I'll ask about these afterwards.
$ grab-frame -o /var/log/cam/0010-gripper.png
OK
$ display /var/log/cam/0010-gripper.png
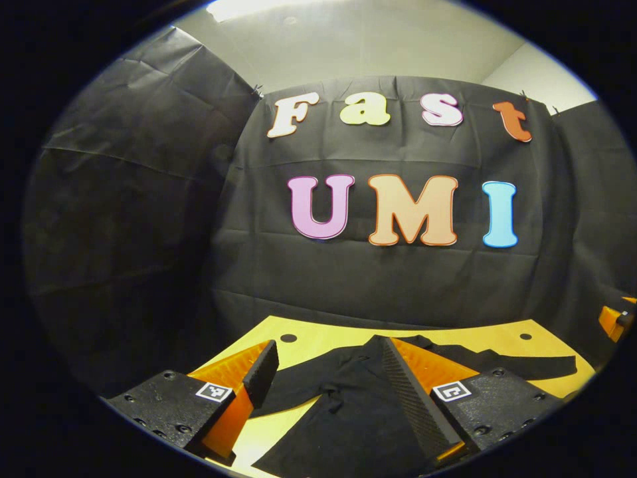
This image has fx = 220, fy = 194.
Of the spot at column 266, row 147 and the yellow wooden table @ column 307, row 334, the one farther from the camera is the spot at column 266, row 147.
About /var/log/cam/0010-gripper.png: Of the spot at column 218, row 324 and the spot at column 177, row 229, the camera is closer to the spot at column 177, row 229.
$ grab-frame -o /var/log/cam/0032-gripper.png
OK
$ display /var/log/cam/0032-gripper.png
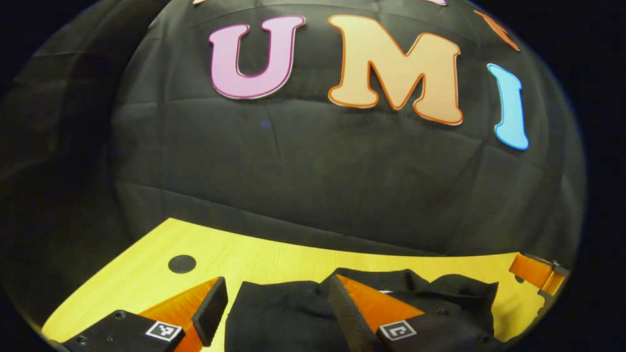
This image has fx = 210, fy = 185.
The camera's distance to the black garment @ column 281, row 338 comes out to 16.0 centimeters.
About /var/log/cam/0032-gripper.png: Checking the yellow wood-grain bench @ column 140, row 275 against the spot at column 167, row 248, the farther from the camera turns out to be the spot at column 167, row 248.
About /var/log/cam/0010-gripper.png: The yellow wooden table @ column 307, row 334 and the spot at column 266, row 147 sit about 101.8 centimeters from each other.
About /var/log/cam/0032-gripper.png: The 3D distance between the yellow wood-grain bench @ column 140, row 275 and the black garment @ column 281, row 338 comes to 24.8 centimeters.
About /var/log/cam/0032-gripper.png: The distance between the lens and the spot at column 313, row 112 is 44.6 centimeters.
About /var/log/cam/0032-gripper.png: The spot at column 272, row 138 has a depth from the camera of 47.6 centimeters.
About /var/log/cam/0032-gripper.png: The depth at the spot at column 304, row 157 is 47.5 centimeters.
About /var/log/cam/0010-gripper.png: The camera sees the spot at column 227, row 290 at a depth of 98.5 centimeters.
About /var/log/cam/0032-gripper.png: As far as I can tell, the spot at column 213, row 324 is 7.5 centimeters from the camera.
